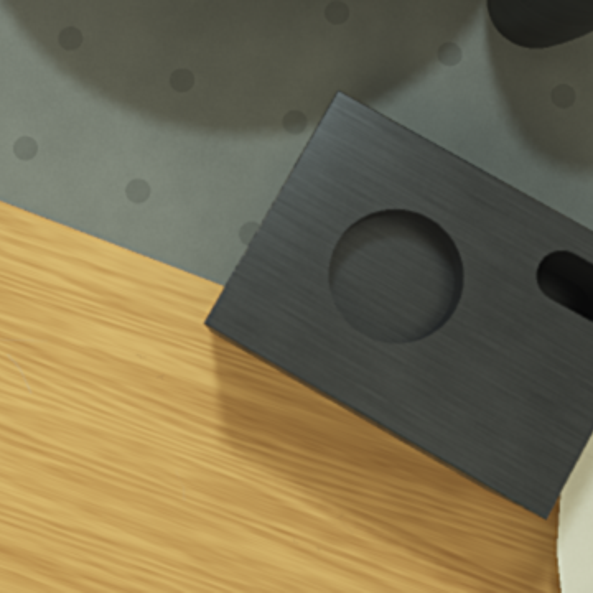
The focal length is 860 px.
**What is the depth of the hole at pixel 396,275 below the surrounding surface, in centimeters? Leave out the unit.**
1

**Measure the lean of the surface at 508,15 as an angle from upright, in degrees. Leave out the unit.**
11

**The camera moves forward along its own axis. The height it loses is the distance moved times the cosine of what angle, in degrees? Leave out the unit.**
6

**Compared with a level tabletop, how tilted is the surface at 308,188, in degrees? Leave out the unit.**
0

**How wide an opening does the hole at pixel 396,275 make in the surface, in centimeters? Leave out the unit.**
4

